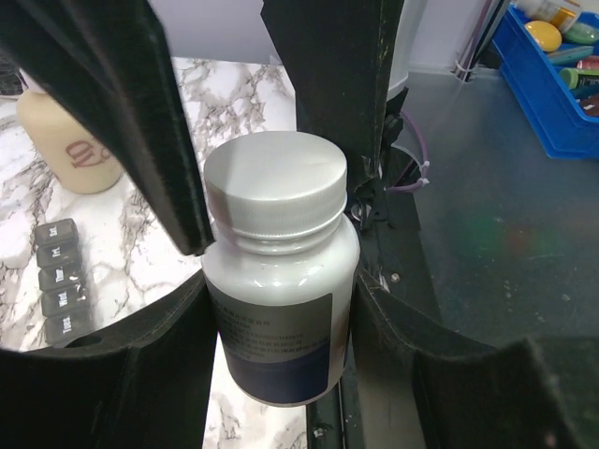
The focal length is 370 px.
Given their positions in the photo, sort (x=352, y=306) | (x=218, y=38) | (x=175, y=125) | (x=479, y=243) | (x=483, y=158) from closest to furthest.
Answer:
1. (x=175, y=125)
2. (x=352, y=306)
3. (x=479, y=243)
4. (x=483, y=158)
5. (x=218, y=38)

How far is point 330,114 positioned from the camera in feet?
0.349

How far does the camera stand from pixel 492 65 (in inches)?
28.80

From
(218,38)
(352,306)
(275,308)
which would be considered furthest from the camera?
(218,38)

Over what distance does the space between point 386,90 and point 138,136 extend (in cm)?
6.2

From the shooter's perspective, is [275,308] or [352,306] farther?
[352,306]

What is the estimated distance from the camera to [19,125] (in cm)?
51.1

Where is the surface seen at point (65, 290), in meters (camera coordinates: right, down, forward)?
(-0.237, 0.061, 0.363)

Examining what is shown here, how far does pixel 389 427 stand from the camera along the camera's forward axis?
7.9 centimetres

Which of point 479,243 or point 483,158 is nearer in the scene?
point 479,243

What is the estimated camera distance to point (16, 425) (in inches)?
1.86

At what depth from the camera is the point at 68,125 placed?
14.78 inches

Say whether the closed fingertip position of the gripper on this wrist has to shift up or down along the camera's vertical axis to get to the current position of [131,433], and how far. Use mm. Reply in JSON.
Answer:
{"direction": "down", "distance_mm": 22}

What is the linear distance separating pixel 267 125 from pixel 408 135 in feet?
0.754

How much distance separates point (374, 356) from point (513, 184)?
0.559 m

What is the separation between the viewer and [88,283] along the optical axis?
0.394m

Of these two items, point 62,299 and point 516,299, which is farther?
point 516,299

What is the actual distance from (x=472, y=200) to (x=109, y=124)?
1.745 feet

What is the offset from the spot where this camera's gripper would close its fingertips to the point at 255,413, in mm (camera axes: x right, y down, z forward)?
(-38, 155, 192)

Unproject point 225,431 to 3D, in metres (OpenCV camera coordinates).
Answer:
(-0.070, 0.184, 0.330)

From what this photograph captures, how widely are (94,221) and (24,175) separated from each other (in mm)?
123

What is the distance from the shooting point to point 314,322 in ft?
0.348

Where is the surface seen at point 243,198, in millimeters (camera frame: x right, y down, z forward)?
(-13, -7, 85)

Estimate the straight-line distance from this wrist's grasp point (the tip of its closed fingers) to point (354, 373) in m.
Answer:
0.266

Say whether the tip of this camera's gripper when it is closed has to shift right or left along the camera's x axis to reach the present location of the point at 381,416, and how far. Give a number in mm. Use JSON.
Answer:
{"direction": "right", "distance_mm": 25}

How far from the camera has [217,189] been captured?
88 millimetres

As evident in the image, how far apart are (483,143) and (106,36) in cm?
65.0
